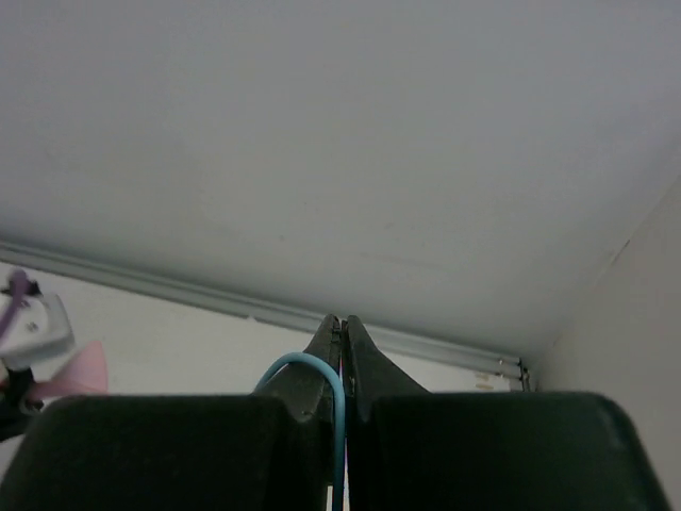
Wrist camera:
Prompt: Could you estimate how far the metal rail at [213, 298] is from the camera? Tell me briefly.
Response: Roughly 776 millimeters from the viewpoint.

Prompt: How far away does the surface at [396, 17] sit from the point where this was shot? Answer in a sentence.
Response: The depth is 445 millimeters.

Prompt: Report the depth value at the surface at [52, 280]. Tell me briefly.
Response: Roughly 744 millimeters from the viewpoint.

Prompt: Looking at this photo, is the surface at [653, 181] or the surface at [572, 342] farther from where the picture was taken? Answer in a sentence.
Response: The surface at [572, 342] sits farther back.

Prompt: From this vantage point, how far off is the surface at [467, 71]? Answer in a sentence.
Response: It's roughly 467 millimeters from the lens.

